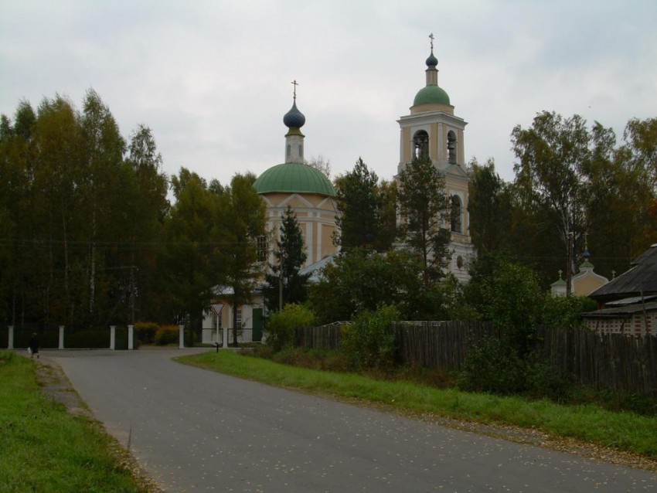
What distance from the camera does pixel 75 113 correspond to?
47.6 metres

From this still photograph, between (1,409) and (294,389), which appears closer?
(1,409)

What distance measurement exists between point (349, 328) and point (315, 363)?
218cm

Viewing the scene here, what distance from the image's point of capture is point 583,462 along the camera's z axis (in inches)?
385

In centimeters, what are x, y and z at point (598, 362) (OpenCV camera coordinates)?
(500, 214, 1480)

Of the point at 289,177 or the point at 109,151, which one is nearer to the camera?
the point at 109,151

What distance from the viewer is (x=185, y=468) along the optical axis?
953cm

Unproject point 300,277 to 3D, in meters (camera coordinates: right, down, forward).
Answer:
(-1.67, 1.85, 47.31)

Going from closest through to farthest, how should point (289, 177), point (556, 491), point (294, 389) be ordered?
1. point (556, 491)
2. point (294, 389)
3. point (289, 177)

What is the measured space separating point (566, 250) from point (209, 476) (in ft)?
157

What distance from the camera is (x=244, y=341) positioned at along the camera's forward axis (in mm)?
56375

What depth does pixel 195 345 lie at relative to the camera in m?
51.8

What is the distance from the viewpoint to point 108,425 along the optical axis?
13.4m

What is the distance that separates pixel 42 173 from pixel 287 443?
37.5 meters

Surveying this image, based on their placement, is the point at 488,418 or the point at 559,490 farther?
the point at 488,418

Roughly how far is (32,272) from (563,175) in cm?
3055

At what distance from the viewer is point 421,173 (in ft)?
149

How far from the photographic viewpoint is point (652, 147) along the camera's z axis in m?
44.8

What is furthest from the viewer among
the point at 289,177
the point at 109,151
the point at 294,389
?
the point at 289,177

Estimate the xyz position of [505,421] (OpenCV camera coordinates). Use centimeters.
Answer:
(292, 290, 1323)

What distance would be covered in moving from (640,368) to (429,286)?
15598 mm

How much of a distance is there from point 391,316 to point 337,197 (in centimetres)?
3466

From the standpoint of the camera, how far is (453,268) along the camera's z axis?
53844 mm
